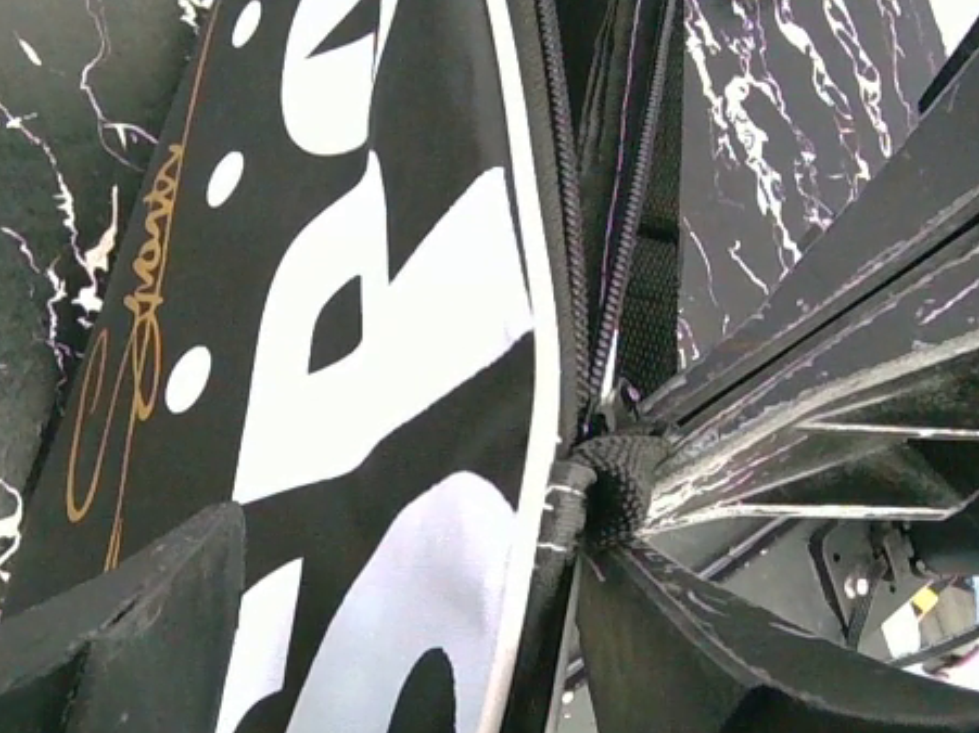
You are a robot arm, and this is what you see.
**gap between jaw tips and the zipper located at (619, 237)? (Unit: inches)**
~2.4 inches

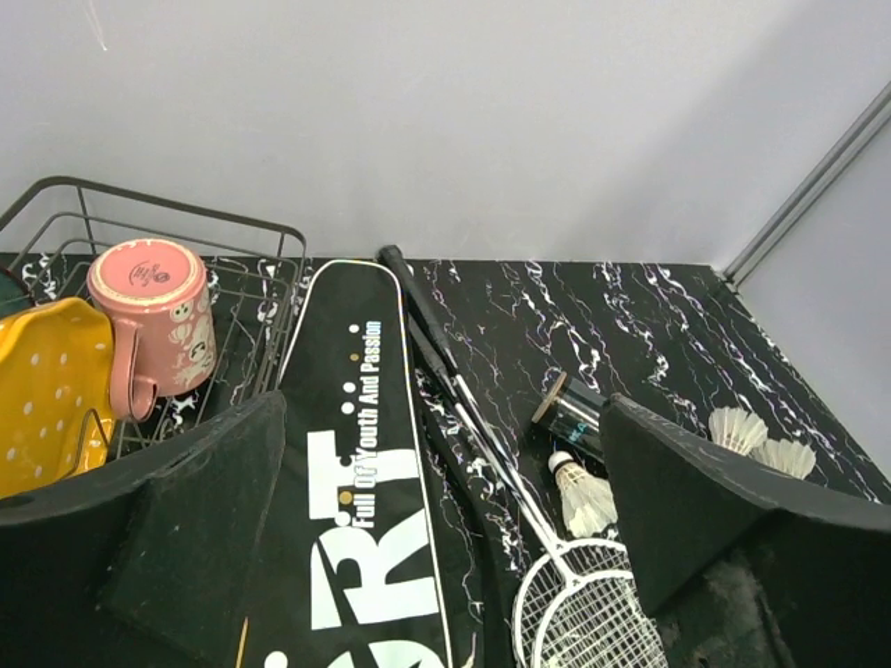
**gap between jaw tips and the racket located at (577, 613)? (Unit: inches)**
~16.4 inches

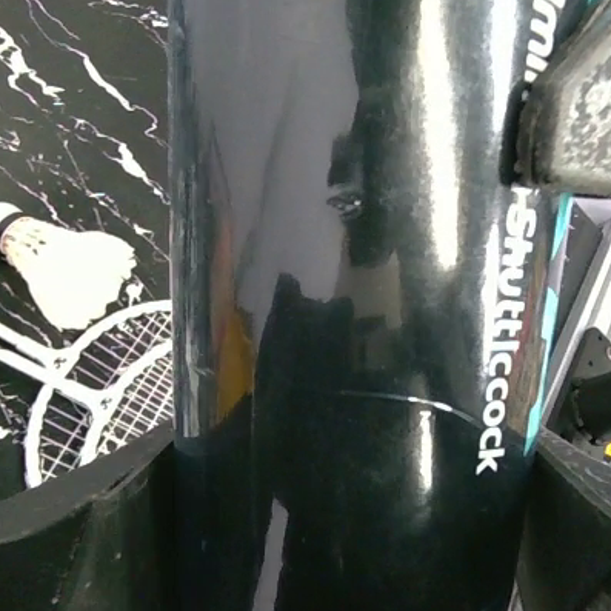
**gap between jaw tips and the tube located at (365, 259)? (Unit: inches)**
~2.9 inches

